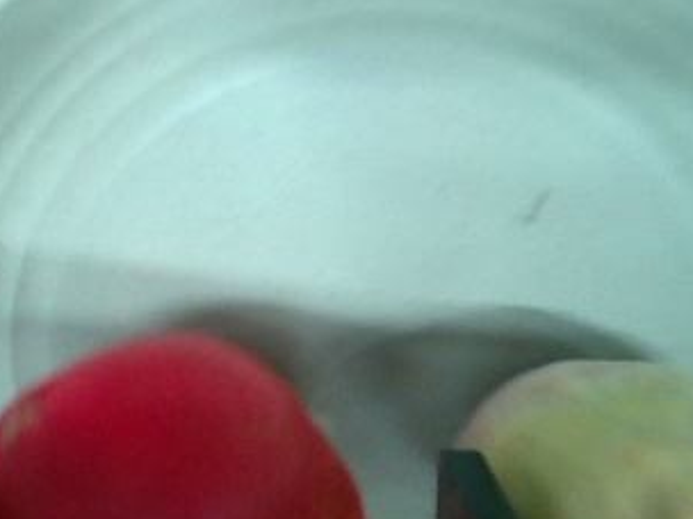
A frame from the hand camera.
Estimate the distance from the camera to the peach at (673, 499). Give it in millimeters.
About 149 mm

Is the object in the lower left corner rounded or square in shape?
Rounded in shape

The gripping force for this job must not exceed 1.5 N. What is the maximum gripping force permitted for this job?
1.5 N

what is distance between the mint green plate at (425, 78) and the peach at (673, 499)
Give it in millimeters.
About 82 mm

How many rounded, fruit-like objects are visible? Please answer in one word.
Two

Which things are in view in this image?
A red rounded object, a yellow-green rounded object, a pale plate-like surface and a dark tip at the bottom edge are in view.

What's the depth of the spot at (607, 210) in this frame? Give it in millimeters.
About 183 mm

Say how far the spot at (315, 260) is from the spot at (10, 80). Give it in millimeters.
About 71 mm

